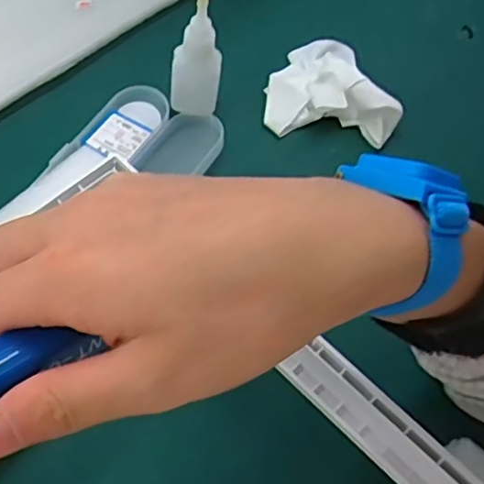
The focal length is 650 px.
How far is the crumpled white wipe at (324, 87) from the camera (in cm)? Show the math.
Edges: (264, 108), (403, 108)
Actual size ~ 10.5 cm
Size in pixels = 403 - 264 = 139 px
Distance = focal length * actual size / size in pixels = 650 * 10.5 / 139 = 49.1 cm
